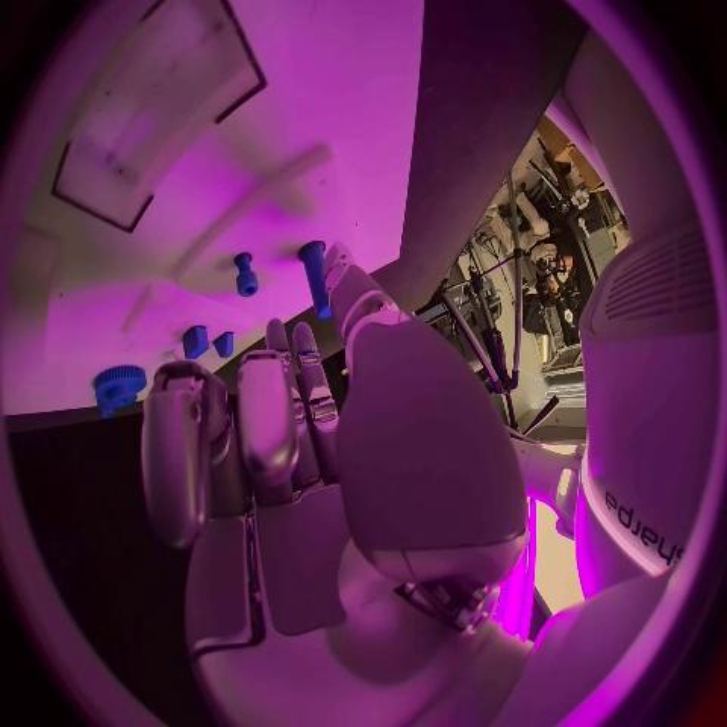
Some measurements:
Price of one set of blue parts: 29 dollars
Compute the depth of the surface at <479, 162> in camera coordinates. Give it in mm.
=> roughly 125 mm
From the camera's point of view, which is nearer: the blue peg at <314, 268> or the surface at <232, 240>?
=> the surface at <232, 240>
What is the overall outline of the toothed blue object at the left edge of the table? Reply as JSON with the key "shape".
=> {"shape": "round"}
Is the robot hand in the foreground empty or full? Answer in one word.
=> Empty
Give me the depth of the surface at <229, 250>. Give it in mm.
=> roughly 99 mm
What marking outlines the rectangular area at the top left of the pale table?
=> Dark lines mark out parts of its border, including its corners.
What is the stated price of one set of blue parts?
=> 29 dollars
